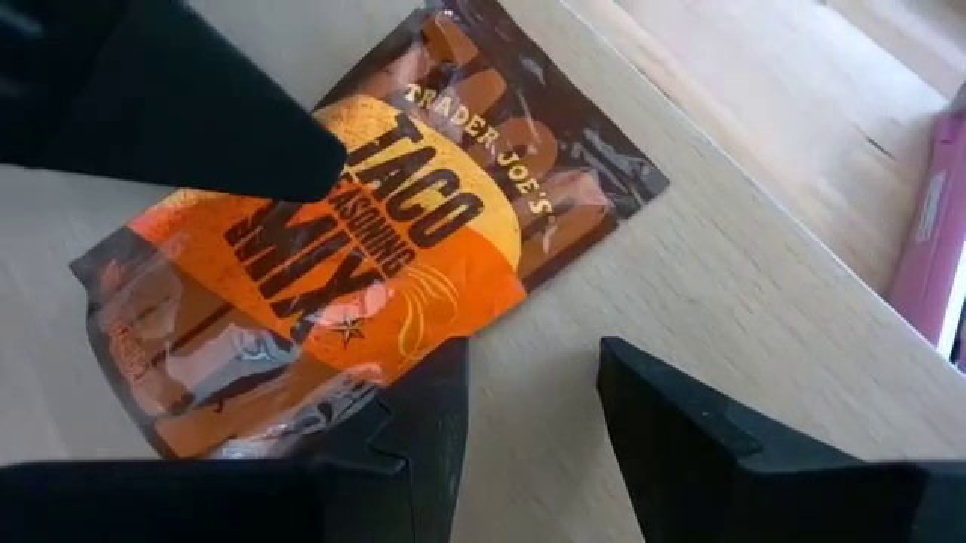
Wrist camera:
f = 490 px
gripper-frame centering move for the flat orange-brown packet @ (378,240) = 3.6 centimeters left / 2.4 centimeters up
